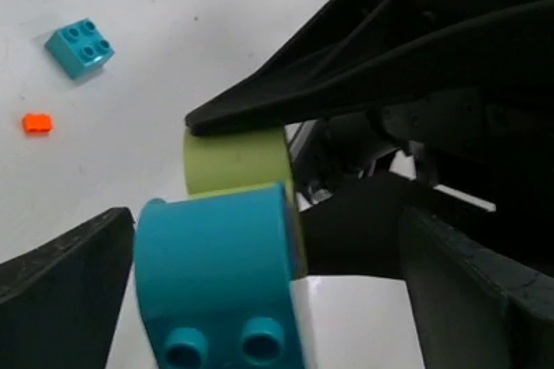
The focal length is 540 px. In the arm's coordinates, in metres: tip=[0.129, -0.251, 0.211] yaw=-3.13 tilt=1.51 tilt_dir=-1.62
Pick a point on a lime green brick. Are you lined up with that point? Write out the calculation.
Lime green brick: pixel (233, 163)
Where the gripper would land if it went straight down: (4, 360)
Gap right in the image ≈ -0.006 m (measured in the arm's xy plane; from this camera angle, the point appears right of the landing spot)
Gap up in the image ≈ 0.018 m
Image right, in the arm's axes = (cos(yaw), sin(yaw)) = (cos(-3.13), sin(-3.13)) = (-1.000, -0.012)
Image up, in the arm's axes = (-sin(yaw), cos(yaw)) = (0.012, -1.000)
Move = gap right × image right + gap up × image up = -0.006 × (-1.000, -0.012) + 0.018 × (0.012, -1.000) = (0.006, -0.018) m
Goal = tip + move = (0.129, -0.251) + (0.006, -0.018) = (0.135, -0.269) m
Distance to move = √(0.006² + (-0.018)²) = 0.019 m
Lined up (within 0.02 m)? 0.019 < 0.02, so yes
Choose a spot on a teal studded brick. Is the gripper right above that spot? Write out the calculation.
Teal studded brick: pixel (229, 317)
Where the gripper would land if it went straight down: (4, 360)
Gap right in the image ≈ -0.019 m (measured in the arm's xy plane; from this camera angle, the point appears right of the landing spot)
Gap up in the image ≈ -0.036 m (measured in the arm's xy plane; from this camera angle, the point appears above the landing spot)
Image right, in the arm's axes = (cos(yaw), sin(yaw)) = (cos(-3.13), sin(-3.13)) = (-1.000, -0.012)
Image up, in the arm's axes = (-sin(yaw), cos(yaw)) = (0.012, -1.000)
Move = gap right × image right + gap up × image up = -0.019 × (-1.000, -0.012) + (-0.036) × (0.012, -1.000) = (0.019, 0.036) m
Goal = tip + move = (0.129, -0.251) + (0.019, 0.036) = (0.148, -0.215) m
Distance to move = √(0.019² + 0.036²) = 0.041 m
Lined up (within 0.02 m)? 0.041 ≥ 0.02, so no
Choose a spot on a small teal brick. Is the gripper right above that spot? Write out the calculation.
Small teal brick: pixel (79, 48)
Where the gripper would land if it went straight down: (4, 360)
Gap right in the image ≈ -0.013 m (measured in the arm's xy plane; from this camera angle, the point appears right of the landing spot)
Gap up in the image ≈ 0.200 m
Image right, in the arm's axes = (cos(yaw), sin(yaw)) = (cos(-3.13), sin(-3.13)) = (-1.000, -0.012)
Image up, in the arm's axes = (-sin(yaw), cos(yaw)) = (0.012, -1.000)
Move = gap right × image right + gap up × image up = -0.013 × (-1.000, -0.012) + 0.200 × (0.012, -1.000) = (0.015, -0.200) m
Goal = tip + move = (0.129, -0.251) + (0.015, -0.200) = (0.144, -0.451) m
Distance to move = √(0.015² + (-0.200)²) = 0.201 m
Lined up (within 0.02 m)? 0.201 ≥ 0.02, so no
